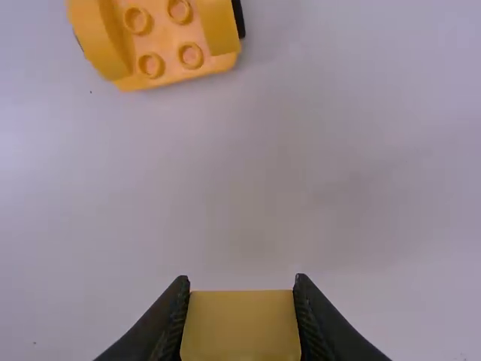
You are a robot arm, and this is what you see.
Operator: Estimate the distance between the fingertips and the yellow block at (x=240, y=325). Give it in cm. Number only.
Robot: 1.3
